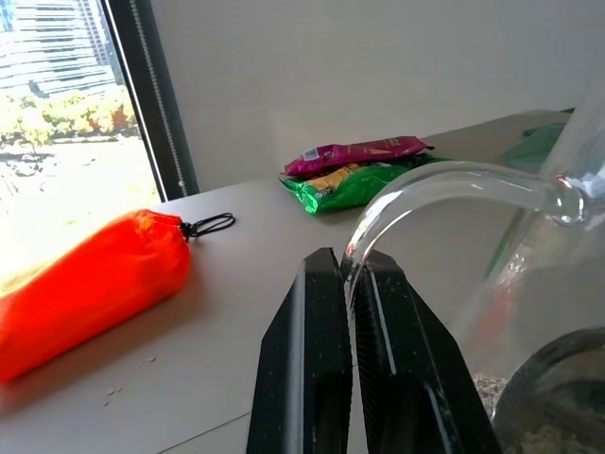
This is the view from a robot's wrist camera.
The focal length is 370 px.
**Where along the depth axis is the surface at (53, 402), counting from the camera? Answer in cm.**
Maybe 22.9 cm.

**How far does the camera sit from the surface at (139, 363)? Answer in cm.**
25.2 cm from the camera.

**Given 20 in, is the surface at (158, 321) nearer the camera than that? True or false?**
true

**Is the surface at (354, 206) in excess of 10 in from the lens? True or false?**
true

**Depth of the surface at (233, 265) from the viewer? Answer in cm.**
35.3 cm from the camera.

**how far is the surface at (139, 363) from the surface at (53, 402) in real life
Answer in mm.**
Close to 52 mm.

